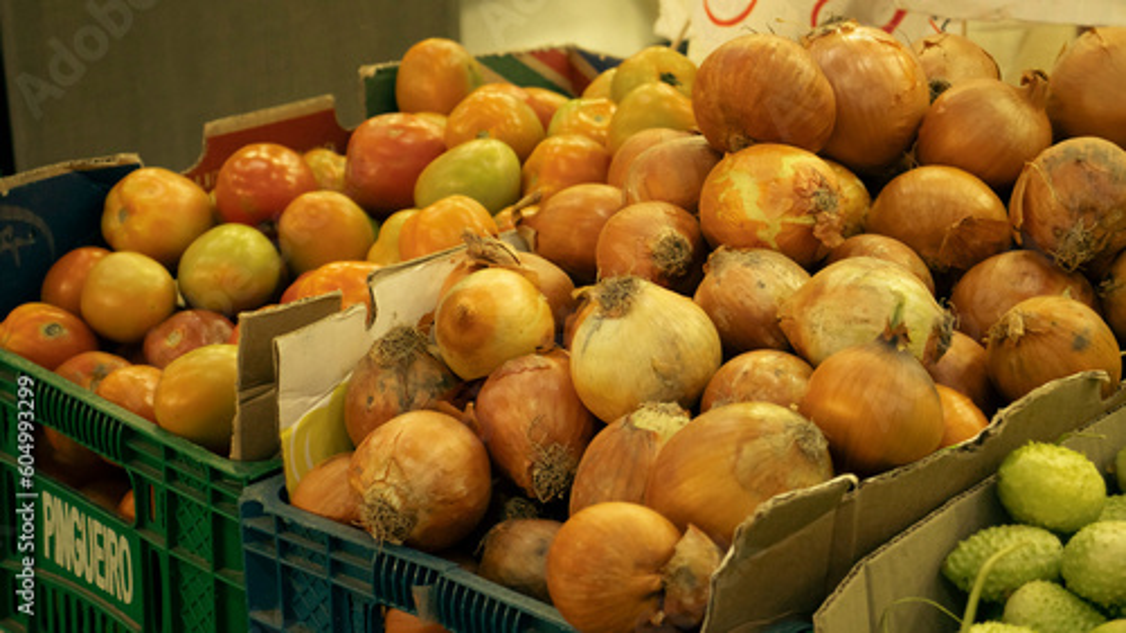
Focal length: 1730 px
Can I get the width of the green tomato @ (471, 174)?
about 5.1 cm

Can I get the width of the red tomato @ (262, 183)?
about 6.9 cm

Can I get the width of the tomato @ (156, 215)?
about 6.6 cm

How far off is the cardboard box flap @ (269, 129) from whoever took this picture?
about 130.8 cm

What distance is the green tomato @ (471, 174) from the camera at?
about 116.6 cm

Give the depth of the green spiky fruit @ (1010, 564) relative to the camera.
about 79.3 cm

